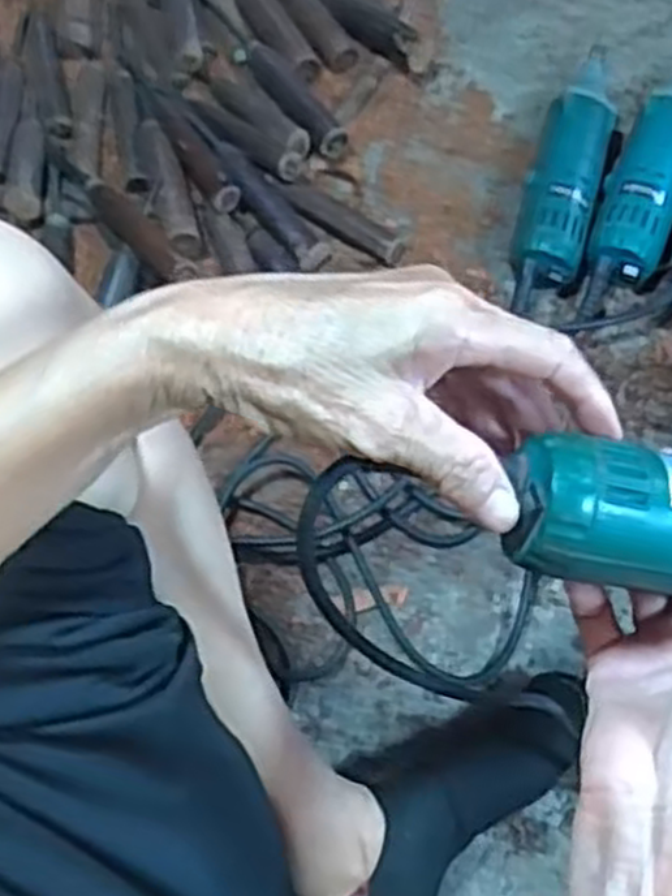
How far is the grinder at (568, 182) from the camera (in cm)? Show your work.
Endpoints: (602, 47), (523, 315)
Physical size ≈ 21.1 cm
Apparent size = √((602 - 523)² + (315 - 47)²) = 279 px
Focal length ≈ 1040 px
Distance from the camera = focal length · physical size / apparent size = 1040 · 21.1 / 279 = 78.7 cm
